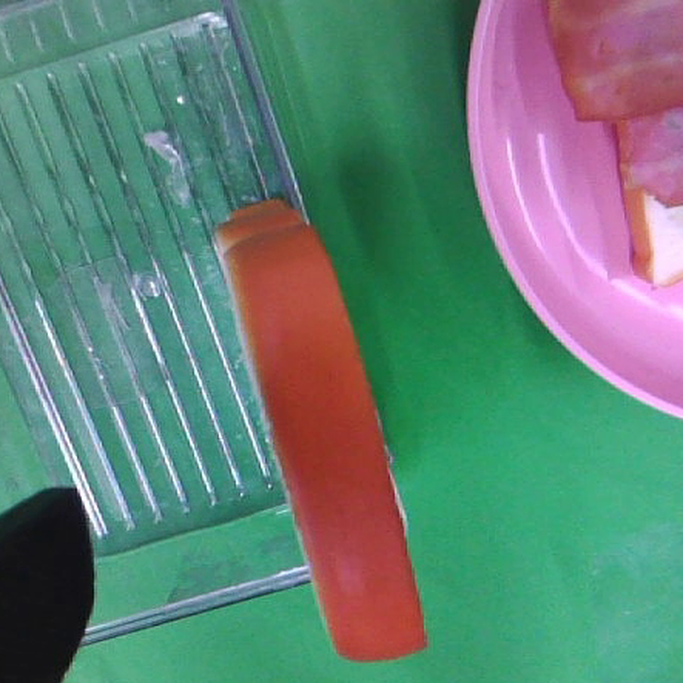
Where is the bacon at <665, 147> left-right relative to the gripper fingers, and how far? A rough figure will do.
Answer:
Estimate: 84 mm right.
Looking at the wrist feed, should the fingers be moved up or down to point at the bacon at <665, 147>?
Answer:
Up, as the camera sees it.
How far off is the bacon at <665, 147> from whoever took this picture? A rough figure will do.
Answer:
Looks like 233 mm.
